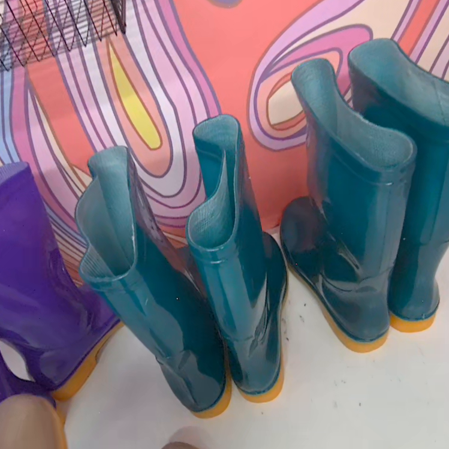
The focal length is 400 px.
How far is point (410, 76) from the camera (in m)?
0.336
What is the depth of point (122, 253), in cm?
29.6
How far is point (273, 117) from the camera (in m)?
0.574
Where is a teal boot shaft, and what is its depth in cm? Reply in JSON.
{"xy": [135, 268], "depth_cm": 28.1}
